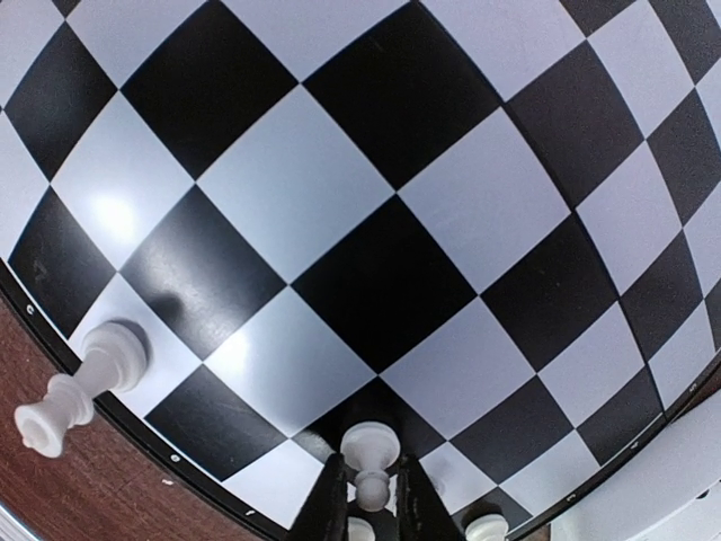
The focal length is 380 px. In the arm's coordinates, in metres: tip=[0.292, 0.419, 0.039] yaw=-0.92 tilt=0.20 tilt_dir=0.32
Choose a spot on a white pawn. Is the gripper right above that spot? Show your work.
White pawn: pixel (368, 445)
Where the gripper would land: (372, 472)
Gap right in the picture ~ -0.001 m
Gap up in the picture ~ 0.011 m
Picture right, in the arm's axes = (cos(yaw), sin(yaw)) = (cos(-0.92), sin(-0.92)) = (0.606, -0.796)
Picture up, in the arm's axes = (-sin(yaw), cos(yaw)) = (0.796, 0.606)
Move = gap right * picture right + gap up * picture up = -0.001 * (0.606, -0.796) + 0.011 * (0.796, 0.606) = (0.008, 0.007) m
New position = tip + move = (0.292, 0.419) + (0.008, 0.007) = (0.300, 0.426) m
Length of the move = sqrt(0.008**2 + 0.007**2) = 0.011 m
Lined up (within 0.02 m)? 0.011 < 0.02, so yes
